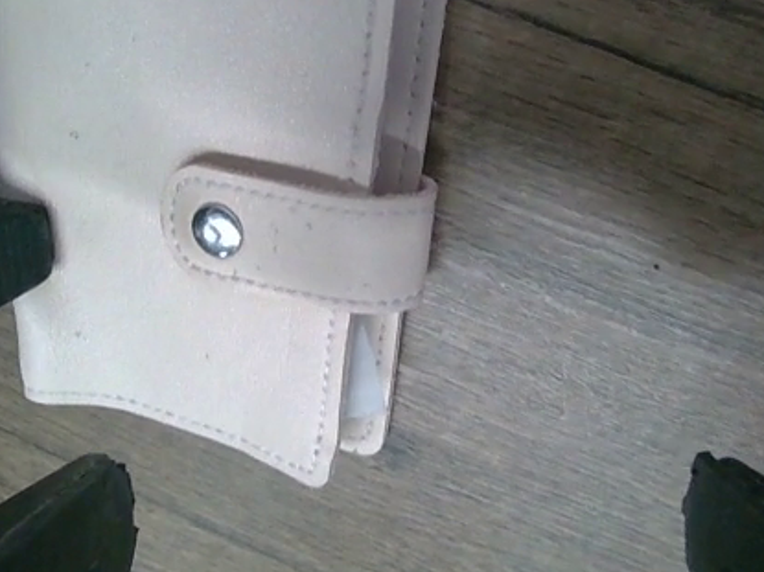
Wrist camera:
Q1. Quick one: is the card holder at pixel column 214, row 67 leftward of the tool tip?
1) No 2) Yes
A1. 2

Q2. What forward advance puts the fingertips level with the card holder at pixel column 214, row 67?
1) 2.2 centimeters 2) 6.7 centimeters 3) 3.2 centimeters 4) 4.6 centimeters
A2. 4

